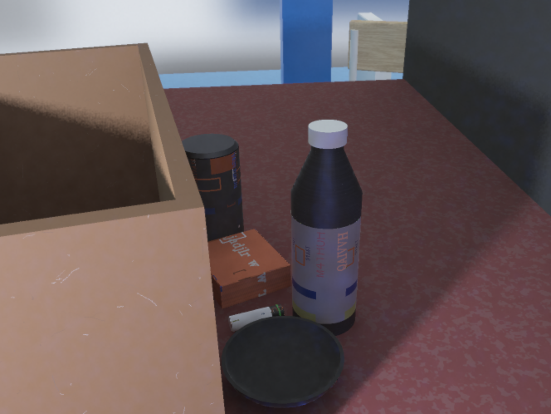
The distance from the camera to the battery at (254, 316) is 480 millimeters.
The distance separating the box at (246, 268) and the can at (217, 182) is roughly 96 millimeters.
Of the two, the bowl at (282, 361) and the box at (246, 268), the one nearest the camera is the bowl.
